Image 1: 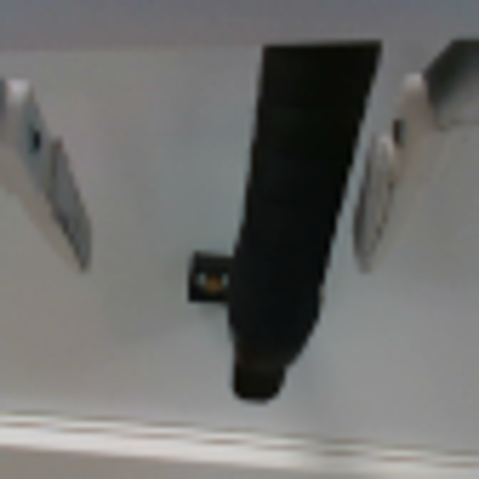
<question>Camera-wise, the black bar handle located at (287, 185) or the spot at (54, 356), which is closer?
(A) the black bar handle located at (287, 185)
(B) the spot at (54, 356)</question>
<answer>A</answer>
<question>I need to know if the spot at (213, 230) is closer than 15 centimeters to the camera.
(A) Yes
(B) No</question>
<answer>B</answer>
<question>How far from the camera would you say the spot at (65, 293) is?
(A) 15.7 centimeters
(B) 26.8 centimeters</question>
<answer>B</answer>
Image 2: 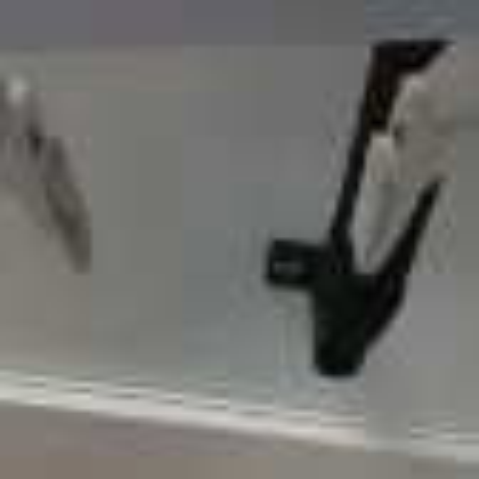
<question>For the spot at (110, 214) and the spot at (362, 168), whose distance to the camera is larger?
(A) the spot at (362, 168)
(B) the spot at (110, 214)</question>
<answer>B</answer>
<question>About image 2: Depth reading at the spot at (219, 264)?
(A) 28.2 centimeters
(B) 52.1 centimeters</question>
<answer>A</answer>
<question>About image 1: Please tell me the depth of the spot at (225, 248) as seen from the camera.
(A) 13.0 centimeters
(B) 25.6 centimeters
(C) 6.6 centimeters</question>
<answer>B</answer>
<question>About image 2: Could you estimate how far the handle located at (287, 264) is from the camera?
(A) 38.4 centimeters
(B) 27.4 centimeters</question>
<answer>B</answer>
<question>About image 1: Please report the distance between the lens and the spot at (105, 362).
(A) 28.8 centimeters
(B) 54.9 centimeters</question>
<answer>A</answer>
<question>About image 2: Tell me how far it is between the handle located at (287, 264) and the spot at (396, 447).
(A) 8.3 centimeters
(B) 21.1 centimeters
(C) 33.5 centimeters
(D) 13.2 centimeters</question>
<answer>D</answer>
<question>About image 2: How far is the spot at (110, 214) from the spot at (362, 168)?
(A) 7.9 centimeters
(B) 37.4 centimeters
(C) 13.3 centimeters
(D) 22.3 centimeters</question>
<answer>C</answer>
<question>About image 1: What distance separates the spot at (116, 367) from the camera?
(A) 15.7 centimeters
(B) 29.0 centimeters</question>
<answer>B</answer>
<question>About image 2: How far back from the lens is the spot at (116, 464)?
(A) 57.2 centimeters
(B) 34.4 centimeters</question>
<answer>B</answer>
